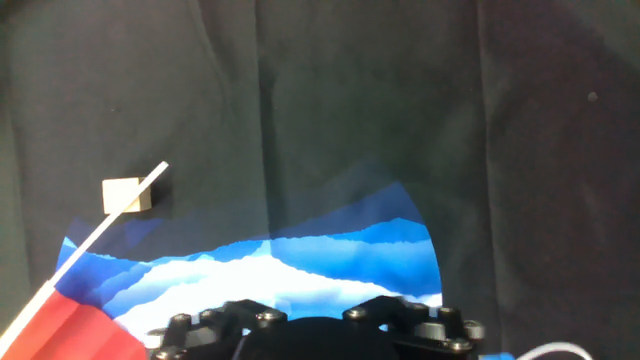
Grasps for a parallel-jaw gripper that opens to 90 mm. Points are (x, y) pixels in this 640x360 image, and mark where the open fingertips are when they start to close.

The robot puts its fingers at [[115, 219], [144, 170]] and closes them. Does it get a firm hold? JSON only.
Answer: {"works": false, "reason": "finger_hits_object"}

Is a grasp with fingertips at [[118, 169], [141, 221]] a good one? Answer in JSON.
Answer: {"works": true}

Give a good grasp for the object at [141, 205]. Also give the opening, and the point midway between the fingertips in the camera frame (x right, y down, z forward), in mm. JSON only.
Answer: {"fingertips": [[117, 164], [151, 220]], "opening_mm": 59, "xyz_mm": [-170, 15, 409]}

